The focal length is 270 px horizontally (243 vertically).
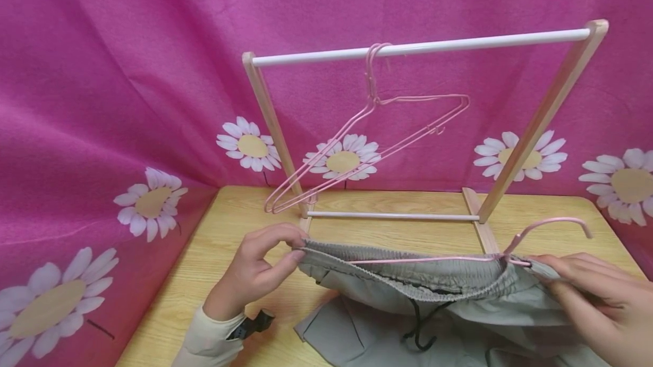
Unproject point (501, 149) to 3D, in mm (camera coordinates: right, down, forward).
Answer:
(392, -84, 609)

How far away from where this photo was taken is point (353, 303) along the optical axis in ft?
1.710

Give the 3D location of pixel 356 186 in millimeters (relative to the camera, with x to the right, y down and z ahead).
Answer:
(84, 9, 745)

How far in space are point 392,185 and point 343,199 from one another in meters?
0.140

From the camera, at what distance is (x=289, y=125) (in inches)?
20.96

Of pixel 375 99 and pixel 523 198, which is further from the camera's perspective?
pixel 523 198

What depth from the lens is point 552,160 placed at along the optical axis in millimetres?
592

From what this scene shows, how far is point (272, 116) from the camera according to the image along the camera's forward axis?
451mm

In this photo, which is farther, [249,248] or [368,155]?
[368,155]

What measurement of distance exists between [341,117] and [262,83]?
0.186 metres

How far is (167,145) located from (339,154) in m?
0.369

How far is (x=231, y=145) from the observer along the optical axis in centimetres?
65.0

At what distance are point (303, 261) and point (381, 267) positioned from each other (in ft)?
0.351

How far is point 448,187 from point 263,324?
57.7 centimetres

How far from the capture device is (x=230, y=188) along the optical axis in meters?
0.812

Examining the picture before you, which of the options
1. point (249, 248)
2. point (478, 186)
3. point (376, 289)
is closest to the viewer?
point (249, 248)

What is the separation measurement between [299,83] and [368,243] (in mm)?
420

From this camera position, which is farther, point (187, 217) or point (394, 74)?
point (187, 217)

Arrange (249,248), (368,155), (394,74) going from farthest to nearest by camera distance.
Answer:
(368,155) → (394,74) → (249,248)

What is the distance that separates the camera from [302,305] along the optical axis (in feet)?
1.780

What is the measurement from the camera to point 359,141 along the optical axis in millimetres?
597

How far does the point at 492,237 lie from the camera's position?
1.983ft

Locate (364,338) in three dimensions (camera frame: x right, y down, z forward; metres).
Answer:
(0.068, 0.308, 0.478)
